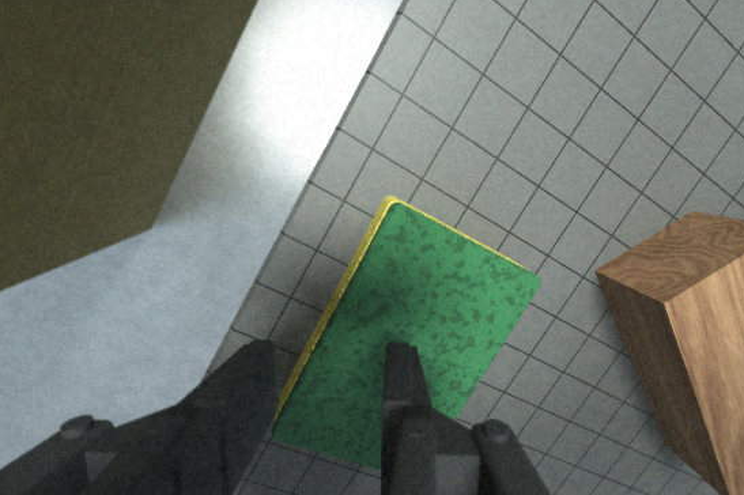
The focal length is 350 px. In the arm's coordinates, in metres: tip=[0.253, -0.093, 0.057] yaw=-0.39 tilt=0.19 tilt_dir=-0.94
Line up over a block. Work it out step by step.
Block: pixel (721, 348)
Spot straight below the gripper: (332, 353)
Error right in the image ≈ 0.146 m
Error up in the image ≈ -0.004 m
Image right, in the arm's axes = (cos(yaw), sin(yaw)) = (cos(-0.39), sin(-0.39)) = (0.925, -0.380)
Image up, in the arm's axes = (-sin(yaw), cos(yaw)) = (0.380, 0.925)
Move = error right · image right + error up · image up = 0.146 · (0.925, -0.380) + (-0.004) · (0.380, 0.925) = (0.134, -0.059) m
Target = tip + move = (0.253, -0.093) + (0.134, -0.059) = (0.387, -0.152) m
Distance to move = √(0.134² + (-0.059)²) = 0.146 m
Lined up before moving (within 0.02 m)? 0.146 ≥ 0.02, so no
